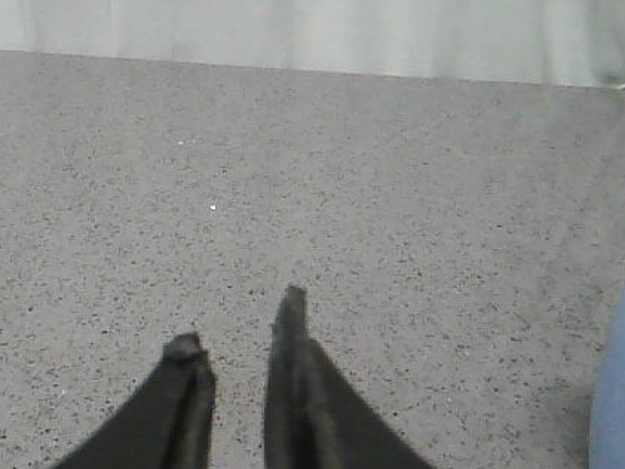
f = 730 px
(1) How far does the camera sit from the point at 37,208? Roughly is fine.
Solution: 498 mm
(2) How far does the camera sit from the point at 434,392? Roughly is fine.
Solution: 381 mm
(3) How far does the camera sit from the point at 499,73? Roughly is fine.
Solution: 750 mm
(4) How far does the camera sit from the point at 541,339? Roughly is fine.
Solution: 423 mm
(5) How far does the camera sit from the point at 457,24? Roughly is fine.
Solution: 722 mm
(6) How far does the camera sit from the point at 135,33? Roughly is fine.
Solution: 730 mm
